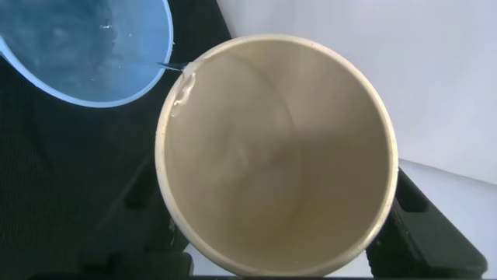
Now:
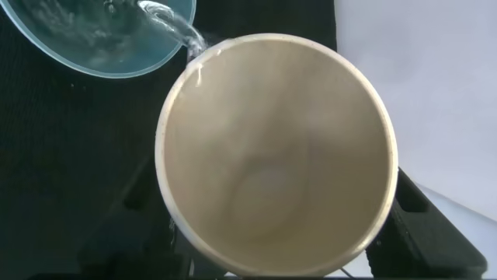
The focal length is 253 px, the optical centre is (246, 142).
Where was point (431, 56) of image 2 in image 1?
out of view
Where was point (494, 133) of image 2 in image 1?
[420, 56]
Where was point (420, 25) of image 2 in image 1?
out of view
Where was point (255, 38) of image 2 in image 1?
moved
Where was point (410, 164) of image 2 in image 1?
hidden
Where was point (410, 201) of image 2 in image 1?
on the gripper
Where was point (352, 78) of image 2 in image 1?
moved
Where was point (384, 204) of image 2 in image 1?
on the gripper
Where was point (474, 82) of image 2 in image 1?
out of view
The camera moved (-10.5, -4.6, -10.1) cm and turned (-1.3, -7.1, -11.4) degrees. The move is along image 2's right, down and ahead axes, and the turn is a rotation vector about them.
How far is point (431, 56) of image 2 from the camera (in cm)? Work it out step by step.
Match in image 1: out of view, so can't triangulate
Depth by eye ≈ 33.1 cm
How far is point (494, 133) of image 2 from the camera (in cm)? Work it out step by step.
Match in image 1: (420, 56)
Lens distortion: small
With the camera's turn undone = (420, 56) rotated by (1.3, 7.1, 11.4) degrees = (489, 84)
Parallax in y = 84 - 133 = -49 px
Pixels from centre = 84 - 142 = -58 px
Depth = (focal length * move down - pixels from centre * move ahead) / parallax = (253 * (-4.6) - (-58) * (-10.1)) / (-49) = (-1163.8 - 585.8) / (-49) = -1749.6 / (-49) = 35.7 cm
